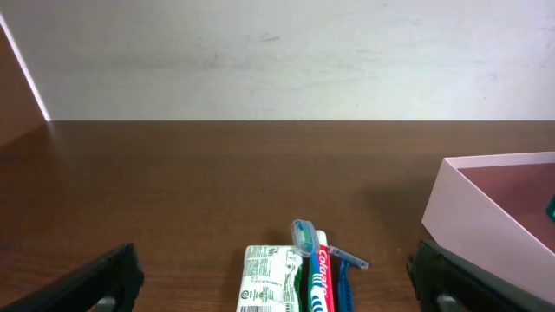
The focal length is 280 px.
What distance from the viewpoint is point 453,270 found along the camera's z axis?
0.073m

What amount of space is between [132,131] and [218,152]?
22.2 cm

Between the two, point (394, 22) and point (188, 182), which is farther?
point (394, 22)

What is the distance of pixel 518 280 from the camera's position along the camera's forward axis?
8.23 inches

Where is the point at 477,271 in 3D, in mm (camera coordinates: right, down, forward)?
(50, 29, 70)

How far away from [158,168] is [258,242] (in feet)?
0.785

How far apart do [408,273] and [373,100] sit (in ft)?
1.329

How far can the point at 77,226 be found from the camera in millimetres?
348

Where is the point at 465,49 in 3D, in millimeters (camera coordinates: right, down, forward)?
(364, -209, 543)

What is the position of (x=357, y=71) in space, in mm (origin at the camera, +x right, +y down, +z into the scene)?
(161, -174, 573)

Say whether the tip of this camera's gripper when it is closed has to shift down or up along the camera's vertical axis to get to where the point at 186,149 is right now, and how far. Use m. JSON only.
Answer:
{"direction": "up", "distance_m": 0.047}

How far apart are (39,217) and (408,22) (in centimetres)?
66.6

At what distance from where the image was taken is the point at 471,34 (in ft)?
1.735

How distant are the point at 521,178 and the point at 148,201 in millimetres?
474

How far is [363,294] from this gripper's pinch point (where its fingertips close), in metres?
0.213

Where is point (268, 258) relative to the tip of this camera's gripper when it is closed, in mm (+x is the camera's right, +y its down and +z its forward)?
(-9, 63, 171)

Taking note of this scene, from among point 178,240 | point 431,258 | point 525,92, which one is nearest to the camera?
point 431,258

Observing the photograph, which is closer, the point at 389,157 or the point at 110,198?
the point at 110,198

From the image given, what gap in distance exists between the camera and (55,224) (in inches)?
13.92

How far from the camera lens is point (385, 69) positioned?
56.9cm

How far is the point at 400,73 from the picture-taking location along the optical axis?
22.50 inches

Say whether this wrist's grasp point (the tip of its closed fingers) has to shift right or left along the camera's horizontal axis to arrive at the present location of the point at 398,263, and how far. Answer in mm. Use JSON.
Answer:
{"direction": "right", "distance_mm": 127}

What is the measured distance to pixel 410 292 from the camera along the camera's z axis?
0.874 feet

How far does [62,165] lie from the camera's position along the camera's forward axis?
1.556 ft

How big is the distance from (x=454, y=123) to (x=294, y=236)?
512mm

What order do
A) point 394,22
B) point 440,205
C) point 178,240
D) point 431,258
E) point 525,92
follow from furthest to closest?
point 525,92, point 394,22, point 178,240, point 440,205, point 431,258

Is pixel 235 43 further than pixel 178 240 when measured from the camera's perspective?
Yes
